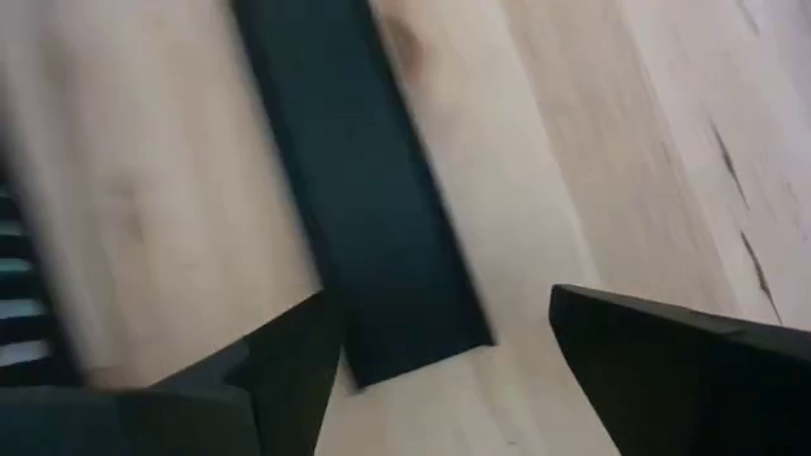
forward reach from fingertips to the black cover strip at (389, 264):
4 cm
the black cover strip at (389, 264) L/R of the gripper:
left
